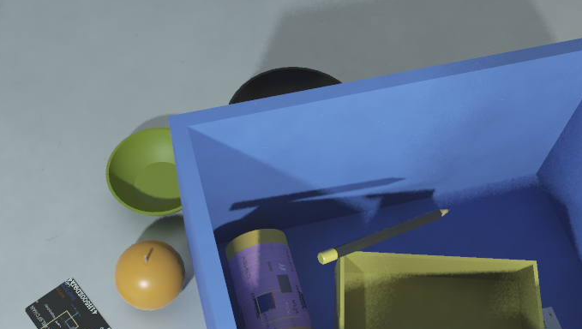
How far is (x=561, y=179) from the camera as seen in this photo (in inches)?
31.64

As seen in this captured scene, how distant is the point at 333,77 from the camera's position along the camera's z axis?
87.7 centimetres

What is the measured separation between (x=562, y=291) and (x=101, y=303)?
46.0cm

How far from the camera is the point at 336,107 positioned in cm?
63.7

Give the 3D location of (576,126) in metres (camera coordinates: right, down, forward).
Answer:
(0.278, -0.037, 0.756)

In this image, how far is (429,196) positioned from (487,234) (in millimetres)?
72

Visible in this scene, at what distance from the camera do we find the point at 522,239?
0.810 meters

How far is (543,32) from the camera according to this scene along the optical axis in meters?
0.968

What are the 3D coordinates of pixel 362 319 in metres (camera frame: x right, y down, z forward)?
(0.062, 0.134, 0.671)

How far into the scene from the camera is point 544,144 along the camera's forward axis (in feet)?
2.615

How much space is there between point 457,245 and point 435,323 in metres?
0.148

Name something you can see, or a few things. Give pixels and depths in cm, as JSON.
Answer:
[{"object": "bowl", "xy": [145, 173], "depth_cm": 82.9}, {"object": "card", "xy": [72, 326], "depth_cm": 73.9}, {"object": "pencil", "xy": [380, 236], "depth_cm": 66.3}]

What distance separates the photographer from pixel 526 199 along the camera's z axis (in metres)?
0.836

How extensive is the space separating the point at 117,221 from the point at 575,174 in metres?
0.467

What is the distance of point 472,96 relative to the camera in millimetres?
679
